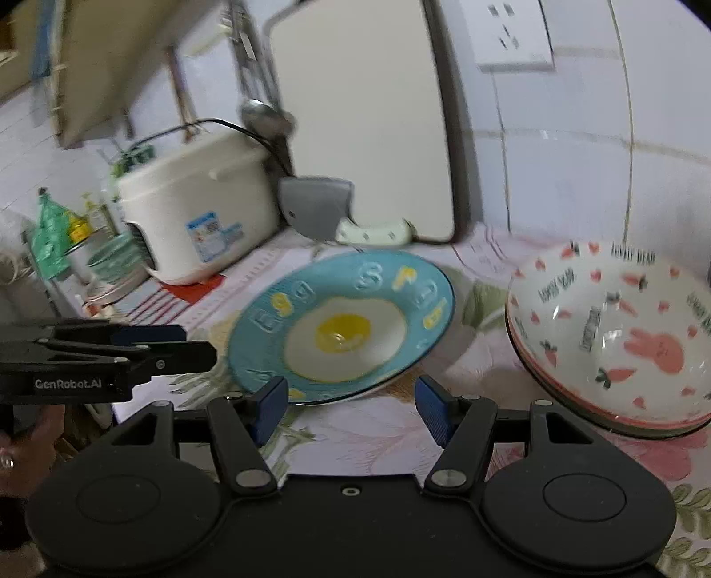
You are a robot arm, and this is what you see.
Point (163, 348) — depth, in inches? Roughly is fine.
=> about 6 inches
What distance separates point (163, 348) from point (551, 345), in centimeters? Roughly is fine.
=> about 24 centimeters
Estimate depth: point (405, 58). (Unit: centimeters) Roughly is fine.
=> about 29 centimeters
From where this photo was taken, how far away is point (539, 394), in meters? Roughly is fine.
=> about 0.19 meters
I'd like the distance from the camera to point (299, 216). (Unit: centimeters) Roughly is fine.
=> about 51 centimeters
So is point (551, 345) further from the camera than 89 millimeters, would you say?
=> yes
